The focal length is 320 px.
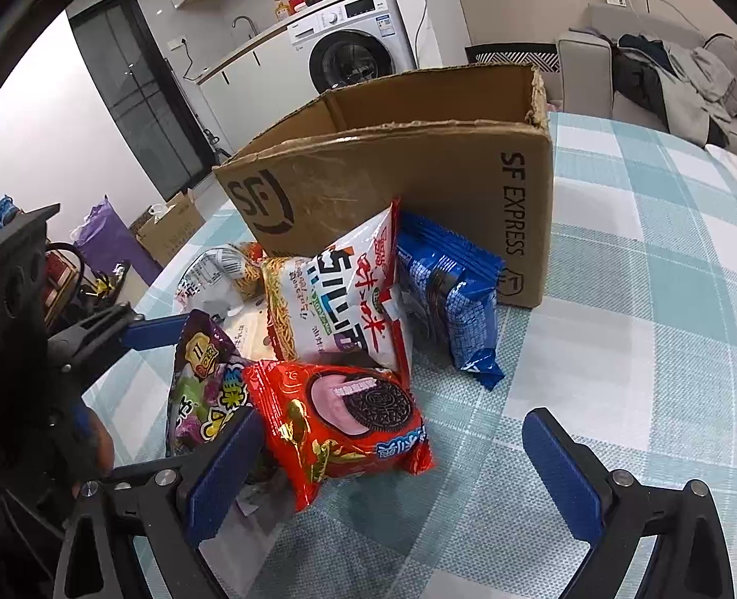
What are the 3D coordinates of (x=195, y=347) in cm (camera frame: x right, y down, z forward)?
(-9.0, 2.3, 14.5)

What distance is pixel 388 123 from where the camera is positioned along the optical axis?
29.7 centimetres

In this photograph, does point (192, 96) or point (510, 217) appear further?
point (192, 96)

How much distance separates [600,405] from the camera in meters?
0.127

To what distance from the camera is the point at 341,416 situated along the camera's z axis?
11.9 centimetres

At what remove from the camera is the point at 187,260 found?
0.404m

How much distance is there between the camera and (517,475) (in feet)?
0.403

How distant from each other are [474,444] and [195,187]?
3.173m

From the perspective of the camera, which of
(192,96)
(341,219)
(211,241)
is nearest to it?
(341,219)

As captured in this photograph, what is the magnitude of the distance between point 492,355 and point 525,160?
0.332ft

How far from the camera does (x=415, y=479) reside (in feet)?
0.457

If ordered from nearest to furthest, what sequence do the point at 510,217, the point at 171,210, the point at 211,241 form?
the point at 510,217 → the point at 211,241 → the point at 171,210

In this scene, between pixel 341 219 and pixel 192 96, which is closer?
pixel 341 219

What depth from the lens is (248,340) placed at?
0.218 m

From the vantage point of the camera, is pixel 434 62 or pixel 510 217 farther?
pixel 434 62

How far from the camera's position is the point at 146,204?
1.625 metres

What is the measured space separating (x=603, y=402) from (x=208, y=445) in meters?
0.181

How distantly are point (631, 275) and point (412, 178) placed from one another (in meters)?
0.171

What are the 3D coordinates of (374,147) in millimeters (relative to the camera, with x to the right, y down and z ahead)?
(2, -72, 139)

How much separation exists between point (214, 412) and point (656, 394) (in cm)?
24.1

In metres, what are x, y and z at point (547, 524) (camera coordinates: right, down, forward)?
(0.082, 0.103, 0.101)

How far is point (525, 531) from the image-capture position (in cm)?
10.3

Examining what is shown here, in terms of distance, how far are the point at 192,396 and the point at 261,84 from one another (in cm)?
260.7
